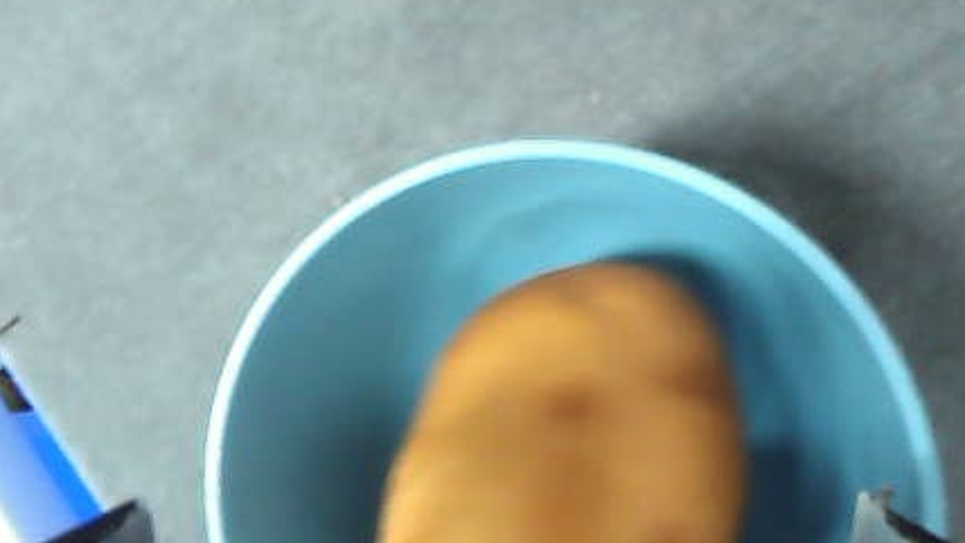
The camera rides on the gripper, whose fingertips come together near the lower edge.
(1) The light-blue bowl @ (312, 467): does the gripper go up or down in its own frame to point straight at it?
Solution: down
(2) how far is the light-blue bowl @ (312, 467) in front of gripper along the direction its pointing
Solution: 5.5 cm
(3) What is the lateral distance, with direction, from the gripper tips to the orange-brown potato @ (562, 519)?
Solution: right by 0.6 cm
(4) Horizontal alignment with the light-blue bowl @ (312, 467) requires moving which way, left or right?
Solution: left
